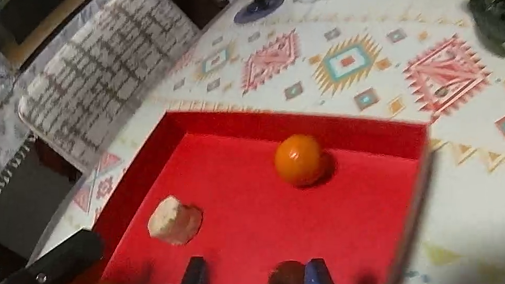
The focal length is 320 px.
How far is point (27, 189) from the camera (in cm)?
129.2
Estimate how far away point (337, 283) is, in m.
0.163
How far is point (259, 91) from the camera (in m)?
0.296
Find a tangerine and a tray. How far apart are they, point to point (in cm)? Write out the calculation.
Tangerine: pixel (298, 158), depth ~ 18.6 cm
Tray: pixel (214, 160), depth ~ 26.5 cm
Difference in the image plane ~ 5.9 cm
Depth difference = 26.5 - 18.6 = 7.9 cm
Straight-line distance = sqrt(difference in the image plane**2 + depth difference**2) = sqrt(5.9**2 + 7.9**2) = 9.9 cm
